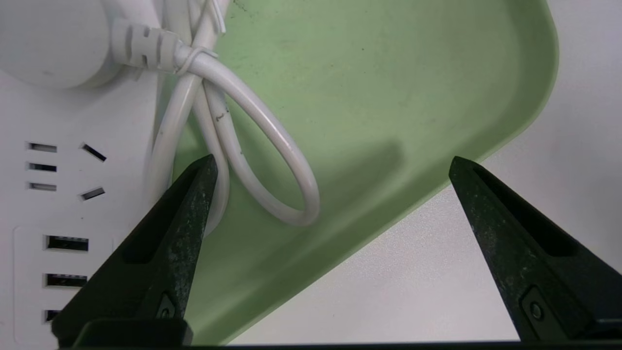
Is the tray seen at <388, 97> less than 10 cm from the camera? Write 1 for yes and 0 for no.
0

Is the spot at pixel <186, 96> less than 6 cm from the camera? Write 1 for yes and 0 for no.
0

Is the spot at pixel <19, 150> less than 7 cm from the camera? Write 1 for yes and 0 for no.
0

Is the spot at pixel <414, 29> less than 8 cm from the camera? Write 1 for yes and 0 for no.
0

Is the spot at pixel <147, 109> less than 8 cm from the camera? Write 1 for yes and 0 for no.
0

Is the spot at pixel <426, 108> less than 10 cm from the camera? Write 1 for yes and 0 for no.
0

